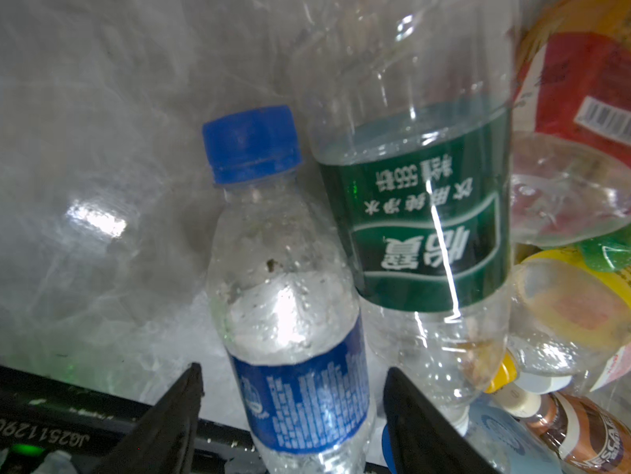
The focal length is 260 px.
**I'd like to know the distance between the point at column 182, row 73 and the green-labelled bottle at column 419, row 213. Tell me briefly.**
0.096 m

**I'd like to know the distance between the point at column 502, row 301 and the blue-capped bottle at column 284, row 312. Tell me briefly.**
0.090 m

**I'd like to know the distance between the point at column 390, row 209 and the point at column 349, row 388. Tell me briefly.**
0.064 m

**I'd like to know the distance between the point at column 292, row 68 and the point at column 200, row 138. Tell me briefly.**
0.046 m

